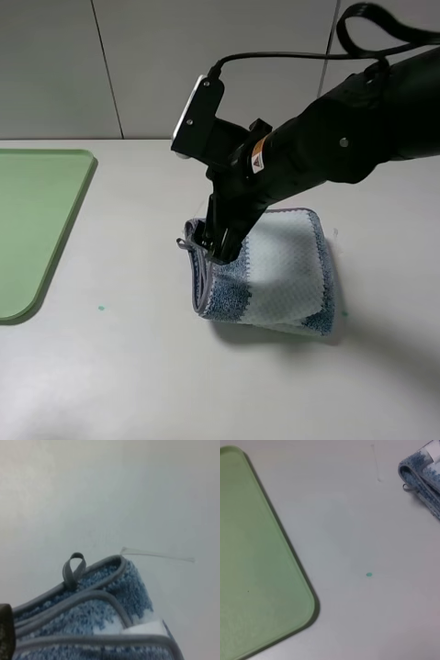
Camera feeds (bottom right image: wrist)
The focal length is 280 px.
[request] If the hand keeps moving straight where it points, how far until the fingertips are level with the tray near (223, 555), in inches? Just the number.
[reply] 12.5
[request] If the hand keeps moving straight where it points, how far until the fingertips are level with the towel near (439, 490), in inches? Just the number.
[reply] 12.2
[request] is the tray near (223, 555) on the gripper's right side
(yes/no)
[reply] no
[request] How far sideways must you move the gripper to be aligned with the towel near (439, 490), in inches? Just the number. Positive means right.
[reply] 6.9
